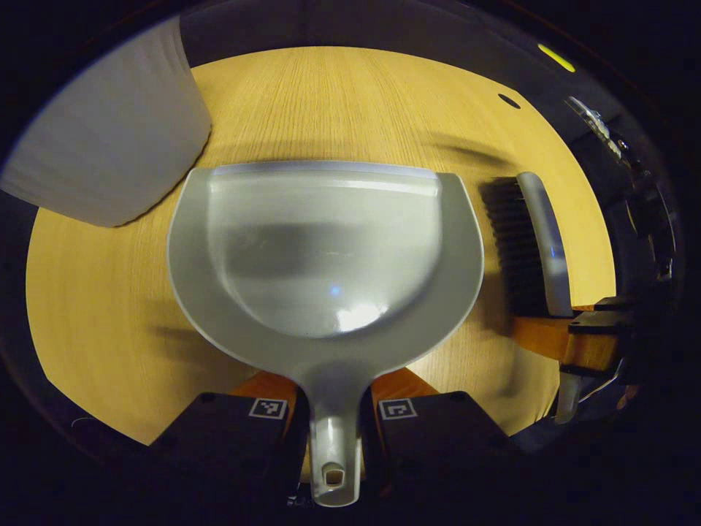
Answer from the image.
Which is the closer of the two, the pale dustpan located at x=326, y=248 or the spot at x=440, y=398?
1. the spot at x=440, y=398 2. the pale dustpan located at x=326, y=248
1

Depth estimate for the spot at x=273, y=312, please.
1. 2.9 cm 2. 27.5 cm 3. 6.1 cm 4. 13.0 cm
4

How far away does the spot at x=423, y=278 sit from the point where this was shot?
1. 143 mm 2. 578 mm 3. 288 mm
1

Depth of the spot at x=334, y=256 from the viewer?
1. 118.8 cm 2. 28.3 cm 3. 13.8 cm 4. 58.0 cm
3

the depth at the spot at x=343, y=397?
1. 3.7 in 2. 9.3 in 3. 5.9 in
1

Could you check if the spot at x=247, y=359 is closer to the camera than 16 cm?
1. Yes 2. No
1

